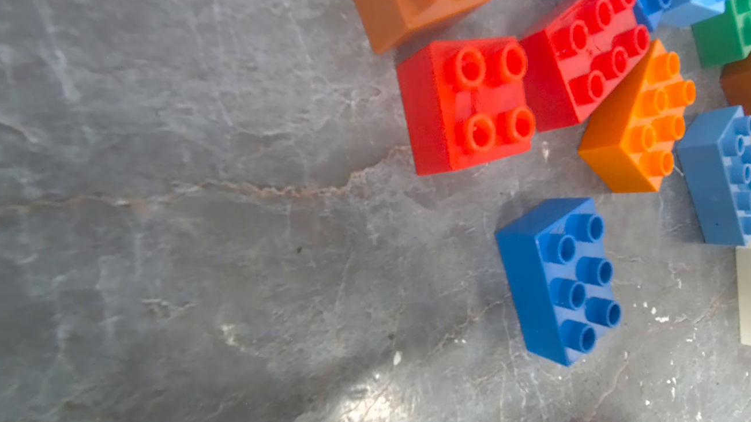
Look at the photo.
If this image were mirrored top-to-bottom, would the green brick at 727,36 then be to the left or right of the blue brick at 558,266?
right
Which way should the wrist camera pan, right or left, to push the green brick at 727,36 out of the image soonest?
left
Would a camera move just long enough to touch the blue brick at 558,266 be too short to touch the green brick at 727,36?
yes
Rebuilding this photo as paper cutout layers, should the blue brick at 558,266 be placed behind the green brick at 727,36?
no
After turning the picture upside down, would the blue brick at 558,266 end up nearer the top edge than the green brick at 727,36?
yes
